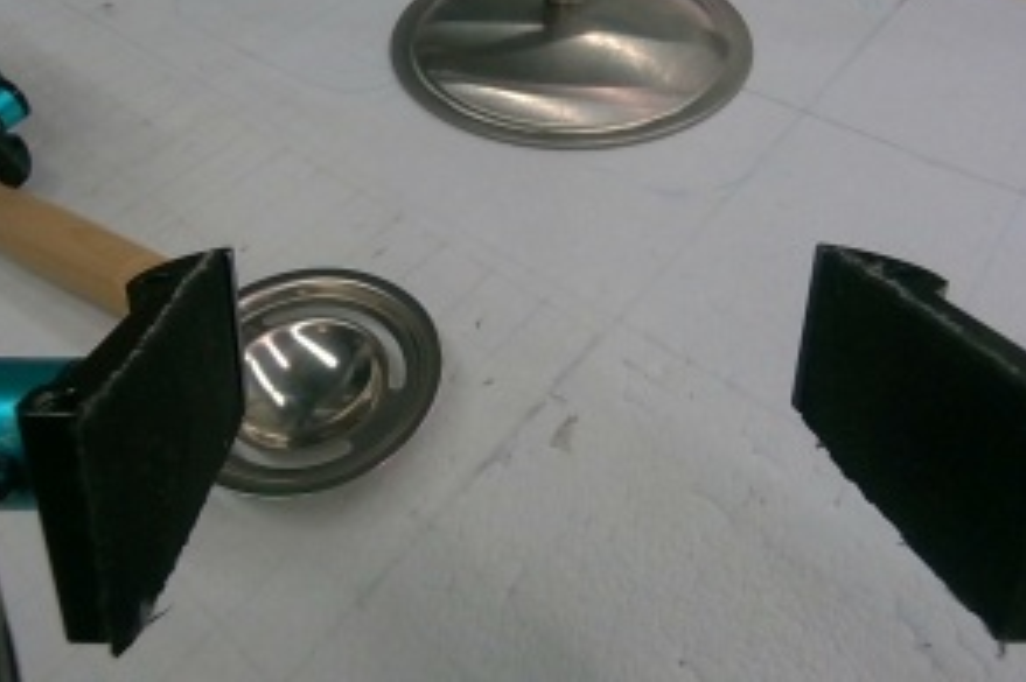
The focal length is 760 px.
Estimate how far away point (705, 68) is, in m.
0.288
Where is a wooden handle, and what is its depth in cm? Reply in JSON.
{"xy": [57, 243], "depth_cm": 23.2}
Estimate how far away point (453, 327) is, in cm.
22.0
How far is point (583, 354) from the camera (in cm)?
20.9
